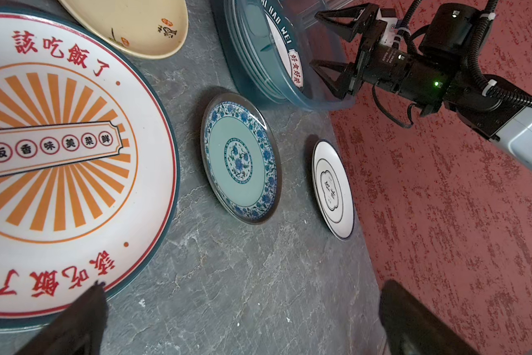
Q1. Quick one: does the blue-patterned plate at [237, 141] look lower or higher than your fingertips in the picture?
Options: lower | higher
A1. higher

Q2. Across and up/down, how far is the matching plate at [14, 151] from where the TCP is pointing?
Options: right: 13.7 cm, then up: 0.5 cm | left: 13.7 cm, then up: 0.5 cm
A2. left: 13.7 cm, then up: 0.5 cm

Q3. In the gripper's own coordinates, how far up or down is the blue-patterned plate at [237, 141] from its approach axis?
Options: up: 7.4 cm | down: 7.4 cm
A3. down: 7.4 cm

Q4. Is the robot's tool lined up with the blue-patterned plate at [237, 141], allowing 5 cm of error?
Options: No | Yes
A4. No

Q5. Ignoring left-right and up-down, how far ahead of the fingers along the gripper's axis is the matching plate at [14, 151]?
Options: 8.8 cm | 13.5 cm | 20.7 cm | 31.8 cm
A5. 8.8 cm

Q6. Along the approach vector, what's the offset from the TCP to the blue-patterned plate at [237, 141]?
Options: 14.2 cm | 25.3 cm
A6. 25.3 cm

